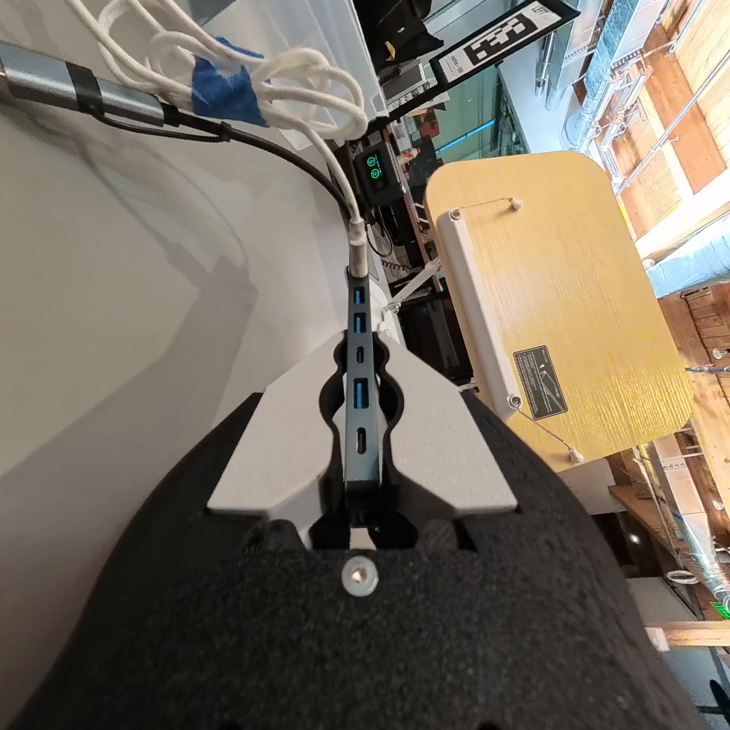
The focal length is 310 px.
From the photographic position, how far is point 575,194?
356mm

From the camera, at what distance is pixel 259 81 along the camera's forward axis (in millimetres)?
108

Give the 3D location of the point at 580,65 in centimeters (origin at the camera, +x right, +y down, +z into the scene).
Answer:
(269.7, -374.3, 382.9)

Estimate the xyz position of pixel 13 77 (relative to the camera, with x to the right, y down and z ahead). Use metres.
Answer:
(-0.104, -0.085, 0.091)

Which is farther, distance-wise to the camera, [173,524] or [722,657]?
[722,657]

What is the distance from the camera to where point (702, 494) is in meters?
4.289

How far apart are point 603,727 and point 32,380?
13.5 cm

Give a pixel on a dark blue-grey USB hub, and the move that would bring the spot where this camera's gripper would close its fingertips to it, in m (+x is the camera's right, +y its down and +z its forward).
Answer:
[360, 399], offset (-0.001, 0.027, -0.048)

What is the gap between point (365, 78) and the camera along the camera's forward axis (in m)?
0.266

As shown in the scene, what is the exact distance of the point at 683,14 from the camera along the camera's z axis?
2879 mm

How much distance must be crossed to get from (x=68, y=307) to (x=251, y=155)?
20.1 cm

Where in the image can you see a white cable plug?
(358, 252)

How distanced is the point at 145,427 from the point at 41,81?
112 mm

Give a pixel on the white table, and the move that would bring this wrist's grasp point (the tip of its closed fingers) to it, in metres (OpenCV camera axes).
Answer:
[118,276], offset (-0.092, -0.018, -0.037)

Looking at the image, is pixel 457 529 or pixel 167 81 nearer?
pixel 457 529

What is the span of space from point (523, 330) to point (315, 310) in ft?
0.702

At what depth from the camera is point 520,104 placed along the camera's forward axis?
15.316 ft

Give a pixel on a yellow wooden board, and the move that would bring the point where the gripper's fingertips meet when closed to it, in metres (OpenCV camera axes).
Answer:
[553, 308], offset (0.201, -0.045, 0.174)

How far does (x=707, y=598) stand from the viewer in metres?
4.580

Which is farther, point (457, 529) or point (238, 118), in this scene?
point (238, 118)

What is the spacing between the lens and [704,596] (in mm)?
4627
